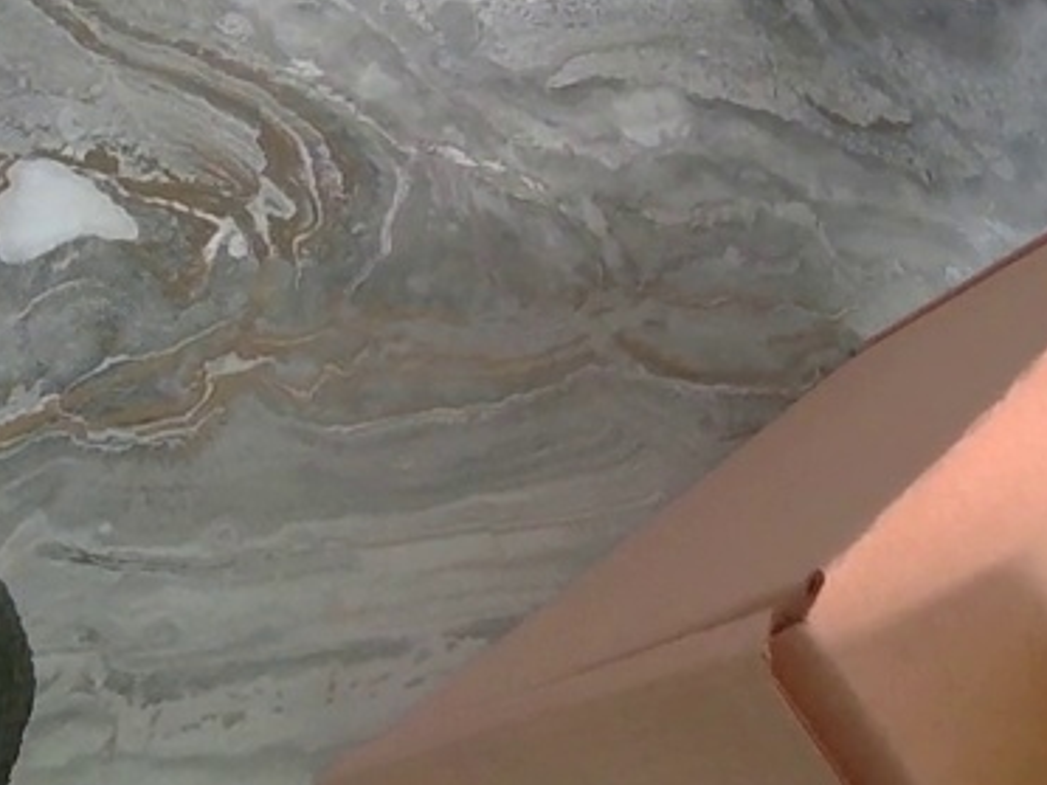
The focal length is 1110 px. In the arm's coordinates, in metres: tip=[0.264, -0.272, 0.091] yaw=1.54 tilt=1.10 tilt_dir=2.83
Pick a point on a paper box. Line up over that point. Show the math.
Paper box: pixel (947, 611)
Going straight down, the gripper lands at: (273, 777)
Gap right in the picture: about 0.024 m
Gap up in the picture: about 0.003 m
Picture right, in the arm's axes = (cos(yaw), sin(yaw)) = (cos(1.54), sin(1.54)) = (0.031, 1.000)
Picture up, in the arm's axes = (-sin(yaw), cos(yaw)) = (-1.000, 0.031)
Move = gap right * picture right + gap up * picture up = 0.024 * (0.031, 1.000) + 0.003 * (-1.000, 0.031) = (-0.002, 0.024) m
Goal = tip + move = (0.264, -0.272) + (-0.002, 0.024) = (0.262, -0.248) m
Length of the move = sqrt((-0.002)^2 + 0.024^2) = 0.024 m
Lined up before moving (within 0.02 m)? 0.024 >= 0.02, so no
